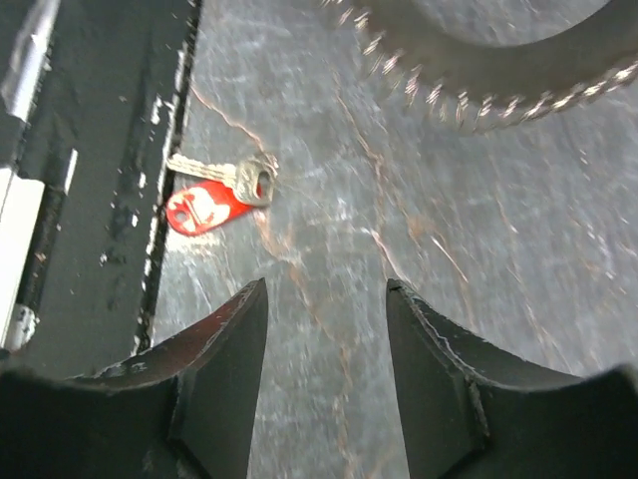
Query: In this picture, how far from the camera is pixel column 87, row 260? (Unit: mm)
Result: 188mm, roughly.
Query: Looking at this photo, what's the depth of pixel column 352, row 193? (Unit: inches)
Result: About 9.6in.
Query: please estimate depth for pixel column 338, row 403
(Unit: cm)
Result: Depth: 21.0cm.
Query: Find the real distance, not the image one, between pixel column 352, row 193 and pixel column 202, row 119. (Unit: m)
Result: Approximately 0.089m.
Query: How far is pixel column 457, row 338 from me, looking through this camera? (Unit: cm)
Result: Looks like 9.2cm.
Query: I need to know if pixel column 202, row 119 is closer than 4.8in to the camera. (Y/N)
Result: N
